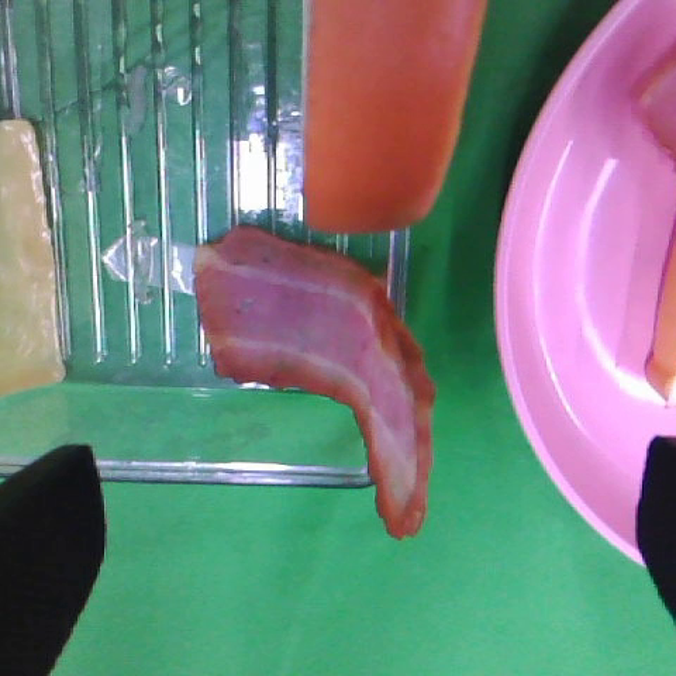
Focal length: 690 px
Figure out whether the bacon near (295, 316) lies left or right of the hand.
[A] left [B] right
[A] left
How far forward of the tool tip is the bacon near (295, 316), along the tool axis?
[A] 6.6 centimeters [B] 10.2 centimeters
[B] 10.2 centimeters
